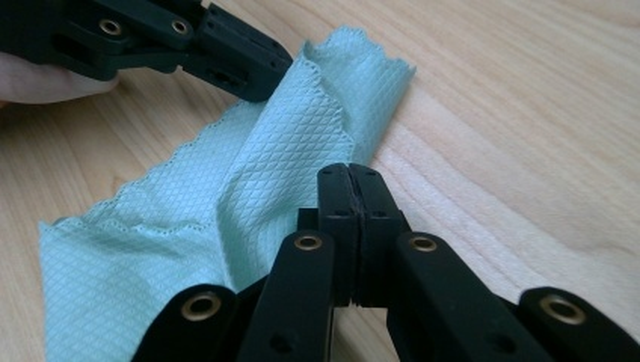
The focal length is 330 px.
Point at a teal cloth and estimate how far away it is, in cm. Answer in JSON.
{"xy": [189, 230], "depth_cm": 11.6}
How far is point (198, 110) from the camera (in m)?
0.156
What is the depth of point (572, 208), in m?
0.118
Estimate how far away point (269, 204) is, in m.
0.098
